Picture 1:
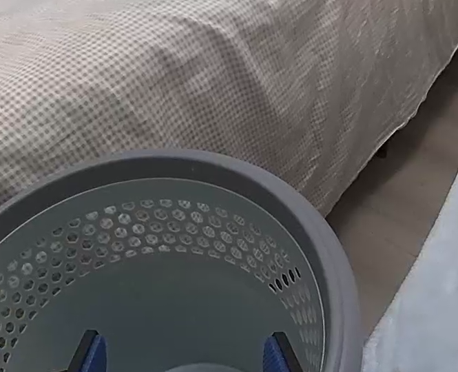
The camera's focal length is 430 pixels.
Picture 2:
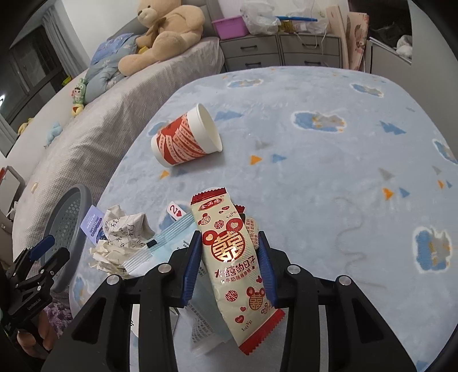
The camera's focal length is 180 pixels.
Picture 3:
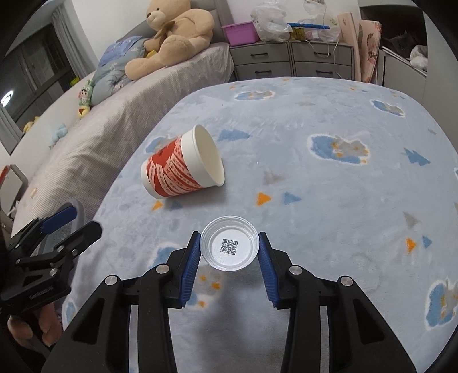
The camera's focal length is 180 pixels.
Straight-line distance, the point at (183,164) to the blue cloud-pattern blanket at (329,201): 147 millimeters.
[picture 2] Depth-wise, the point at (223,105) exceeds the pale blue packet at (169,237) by 195 millimeters.
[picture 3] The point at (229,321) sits 115 millimeters from the camera.
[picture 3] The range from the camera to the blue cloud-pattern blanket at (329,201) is 155 millimeters.
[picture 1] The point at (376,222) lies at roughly 778 millimeters from the camera.
